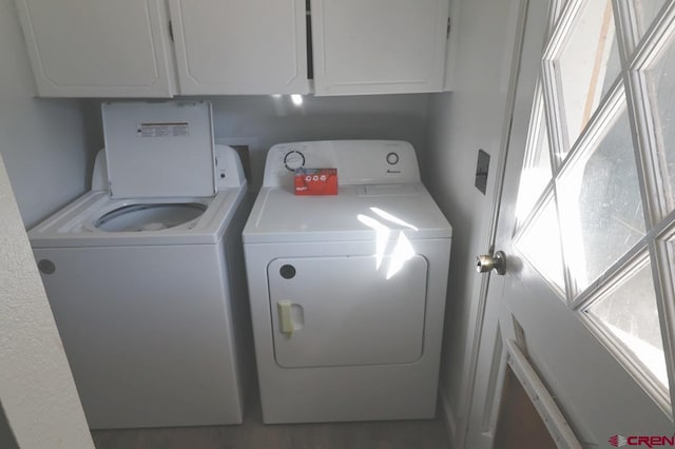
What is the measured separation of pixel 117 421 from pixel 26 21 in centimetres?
158

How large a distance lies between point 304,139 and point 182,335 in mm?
1071

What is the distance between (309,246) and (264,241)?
0.16m

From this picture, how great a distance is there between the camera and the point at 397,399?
1798mm

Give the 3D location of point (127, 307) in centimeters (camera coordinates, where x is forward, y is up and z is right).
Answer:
(157, -30, -77)

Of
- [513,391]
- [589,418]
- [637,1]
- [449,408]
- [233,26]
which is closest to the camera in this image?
[637,1]

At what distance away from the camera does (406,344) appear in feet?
5.50

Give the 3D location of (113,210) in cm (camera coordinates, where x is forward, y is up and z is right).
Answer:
(185, 6, -96)

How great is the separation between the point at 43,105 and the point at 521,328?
6.15ft

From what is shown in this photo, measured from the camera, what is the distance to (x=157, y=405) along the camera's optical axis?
1775mm

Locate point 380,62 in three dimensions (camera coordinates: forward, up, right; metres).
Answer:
(1.61, 0.61, 0.16)

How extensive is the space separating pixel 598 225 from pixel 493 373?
605 mm

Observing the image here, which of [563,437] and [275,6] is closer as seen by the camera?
[563,437]

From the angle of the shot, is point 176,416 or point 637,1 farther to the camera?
point 176,416

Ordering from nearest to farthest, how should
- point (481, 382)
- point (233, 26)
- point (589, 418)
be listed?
point (589, 418) → point (481, 382) → point (233, 26)

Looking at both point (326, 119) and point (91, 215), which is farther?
point (326, 119)

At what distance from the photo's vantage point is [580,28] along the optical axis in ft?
2.69

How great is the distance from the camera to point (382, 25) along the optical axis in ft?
5.11

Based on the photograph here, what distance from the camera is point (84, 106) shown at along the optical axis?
198 centimetres

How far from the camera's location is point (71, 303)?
1558 millimetres

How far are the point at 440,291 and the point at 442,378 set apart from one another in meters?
0.59

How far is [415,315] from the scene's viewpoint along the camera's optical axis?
1621 millimetres

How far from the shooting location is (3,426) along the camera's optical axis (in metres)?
0.54
